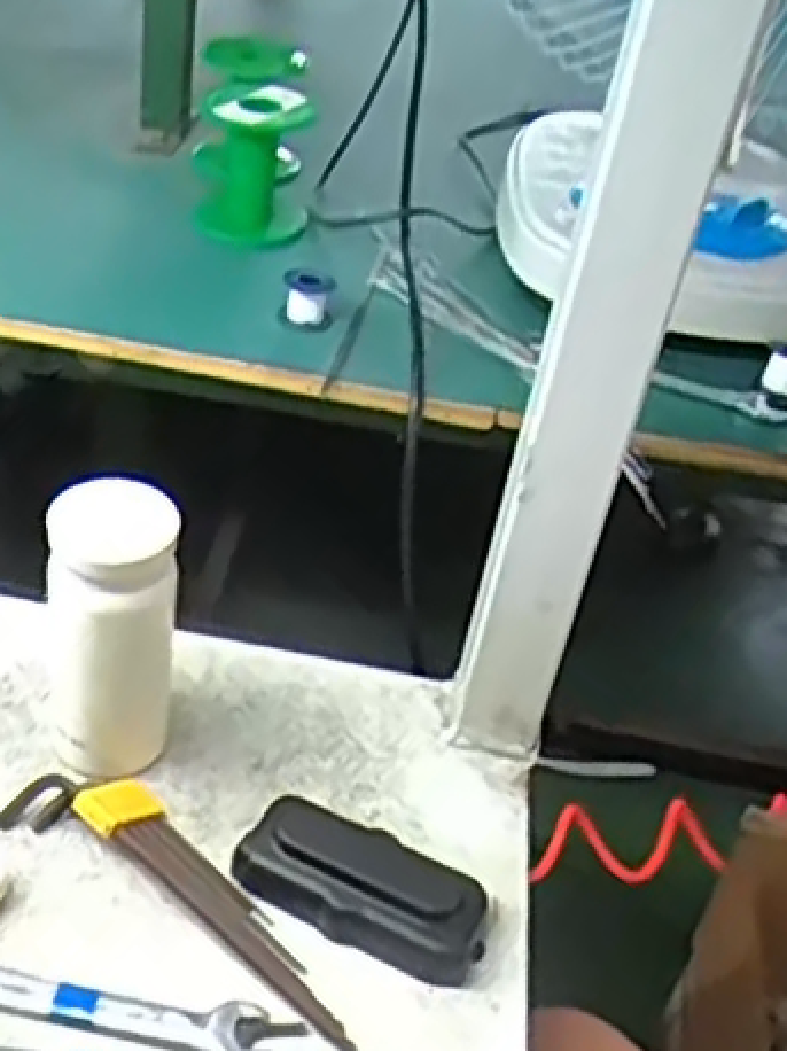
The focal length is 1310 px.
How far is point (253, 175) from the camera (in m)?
0.731
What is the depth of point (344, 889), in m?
0.561
